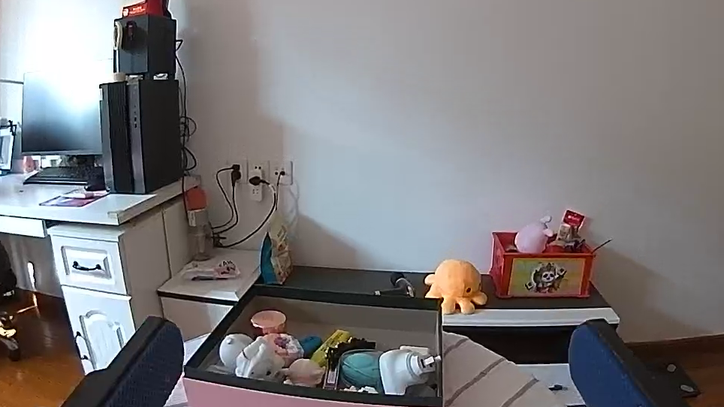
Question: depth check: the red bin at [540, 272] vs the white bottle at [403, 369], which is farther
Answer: Between the red bin at [540, 272] and the white bottle at [403, 369], the more distant from the lens is the red bin.

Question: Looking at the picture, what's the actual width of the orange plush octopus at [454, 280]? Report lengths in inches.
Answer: The width of the orange plush octopus at [454, 280] is 7in.

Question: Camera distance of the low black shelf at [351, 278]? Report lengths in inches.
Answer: From where the picture was taken, the low black shelf at [351, 278] is about 64in away.

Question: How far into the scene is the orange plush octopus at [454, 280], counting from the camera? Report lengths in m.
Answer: From the viewpoint of this photo, the orange plush octopus at [454, 280] is 1.39m away.

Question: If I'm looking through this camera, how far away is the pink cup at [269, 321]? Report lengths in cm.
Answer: The pink cup at [269, 321] appears at a camera distance of 58cm.

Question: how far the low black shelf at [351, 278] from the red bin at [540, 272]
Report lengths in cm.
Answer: The straight-line distance between the low black shelf at [351, 278] and the red bin at [540, 272] is 66cm.

